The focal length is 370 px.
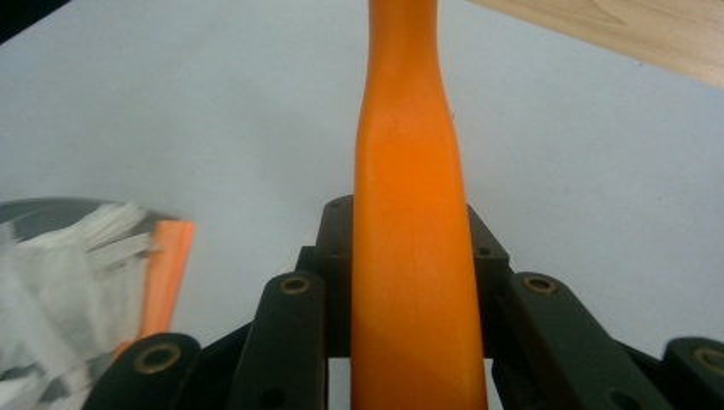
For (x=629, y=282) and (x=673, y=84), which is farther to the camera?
(x=673, y=84)

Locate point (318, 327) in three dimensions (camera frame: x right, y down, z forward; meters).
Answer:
(-0.007, 0.020, 0.061)

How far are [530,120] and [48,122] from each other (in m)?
0.288

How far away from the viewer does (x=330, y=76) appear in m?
0.217

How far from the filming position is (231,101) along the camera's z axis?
219mm

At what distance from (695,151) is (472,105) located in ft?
0.325

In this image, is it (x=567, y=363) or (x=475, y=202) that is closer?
(x=567, y=363)

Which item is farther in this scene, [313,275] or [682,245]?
[682,245]

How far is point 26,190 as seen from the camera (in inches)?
8.29

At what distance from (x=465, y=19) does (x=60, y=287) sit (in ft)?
0.833

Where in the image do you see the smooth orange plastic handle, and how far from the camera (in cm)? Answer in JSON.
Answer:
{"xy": [410, 257], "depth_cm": 7.2}

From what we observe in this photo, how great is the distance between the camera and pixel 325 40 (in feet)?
0.762

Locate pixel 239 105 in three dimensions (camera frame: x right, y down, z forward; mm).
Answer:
(-71, -58, 217)

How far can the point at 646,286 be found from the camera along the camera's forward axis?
0.140 meters

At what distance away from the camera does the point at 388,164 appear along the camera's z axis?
0.263 ft

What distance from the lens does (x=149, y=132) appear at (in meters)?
0.217

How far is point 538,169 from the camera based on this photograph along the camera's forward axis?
17.0 centimetres

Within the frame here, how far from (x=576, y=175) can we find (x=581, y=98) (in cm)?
4.6
